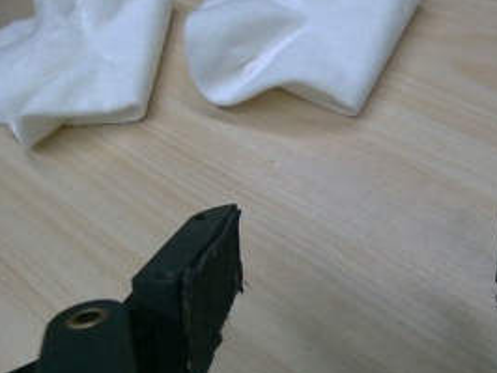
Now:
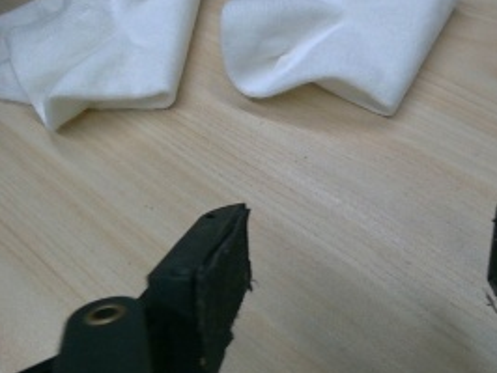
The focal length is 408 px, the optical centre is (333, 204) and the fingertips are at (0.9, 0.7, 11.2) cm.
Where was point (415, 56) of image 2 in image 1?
[378, 56]
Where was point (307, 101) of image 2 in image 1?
[274, 106]
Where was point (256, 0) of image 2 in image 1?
[219, 10]
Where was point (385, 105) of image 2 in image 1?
[349, 105]
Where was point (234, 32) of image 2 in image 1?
[198, 43]
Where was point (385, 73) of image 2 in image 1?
[348, 74]
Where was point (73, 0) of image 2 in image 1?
[45, 21]
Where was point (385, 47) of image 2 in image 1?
[347, 48]
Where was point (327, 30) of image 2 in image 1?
[292, 35]
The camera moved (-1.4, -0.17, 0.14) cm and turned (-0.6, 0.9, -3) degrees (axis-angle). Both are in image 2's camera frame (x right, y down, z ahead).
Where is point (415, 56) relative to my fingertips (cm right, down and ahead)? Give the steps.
In image 1: (378, 56)
Lens distortion: small
With the camera's turn undone = (378, 56) rotated by (0.6, -0.9, 3) degrees = (379, 54)
Parallax in x = 379 - 415 = -36 px
Pixels from centre = 379 - 333 = 46 px
Depth = (focal length * move right - pixels from centre * move ahead) / parallax = (408 * (-1.4) - 46 * 0.14) / (-36) = (-571.2 - 6.44) / (-36) = -577.64 / (-36) = 16.0 cm
Right of the camera = (x - centre x) * depth / focal length = (415 - 333) * 16.0 / 408 = 3.2 cm
Down from the camera = (y - centre y) * depth / focal length = (56 - 204) * 16.0 / 408 = -5.8 cm
From the fingertips = (right, down, depth) - fingertips = (3.2, -5.8, 16.0) - (0.9, 0.7, 11.2) = (2.3, -6.5, 4.8) cm
Between the fingers? no
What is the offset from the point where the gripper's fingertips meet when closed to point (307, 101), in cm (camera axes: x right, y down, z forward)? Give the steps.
In image 1: (274, 106)
Lens distortion: small
With the camera's turn undone = (274, 106) rotated by (0.6, -0.9, 3) degrees = (273, 98)
Parallax in x = 273 - 307 = -34 px
Pixels from centre = 273 - 333 = -60 px
Depth = (focal length * move right - pixels from centre * move ahead) / parallax = (408 * (-1.4) - (-60) * 0.14) / (-34) = (-571.2 - (-8.4)) / (-34) = -562.8 / (-34) = 16.6 cm
Right of the camera = (x - centre x) * depth / focal length = (307 - 333) * 16.6 / 408 = -1.1 cm
Down from the camera = (y - centre y) * depth / focal length = (101 - 204) * 16.6 / 408 = -4.2 cm
From the fingertips = (right, down, depth) - fingertips = (-1.1, -4.2, 16.6) - (0.9, 0.7, 11.2) = (-2.0, -4.9, 5.4) cm
Between the fingers? no
